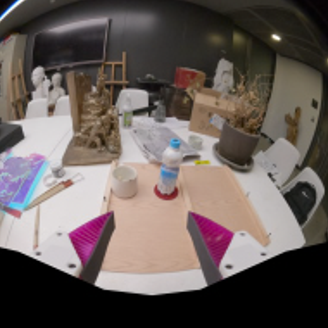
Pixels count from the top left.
I need to know which of the small grey cup at [126, 182] and the spot at [70, 118] is farther from the camera.
the spot at [70, 118]
I'd like the distance from the camera to the red label at [166, 195].
20.8 inches
What distance is the white table at [66, 207] from the camera at?
16.1 inches
Checking: how far is the dark round pot at [235, 142] from my camera right now?
26.8 inches
Which object lies further away from the lens, the dark board at [68, 43] or the tan rectangular mat at [163, 225]?
the dark board
Which of the wooden tabletop easel at [116, 83] or the long thin stick at [37, 225] is the shorter distance from the camera?
the long thin stick
I need to know which of the spot at [149, 216] and the spot at [154, 132] is farther from the camera.
the spot at [154, 132]
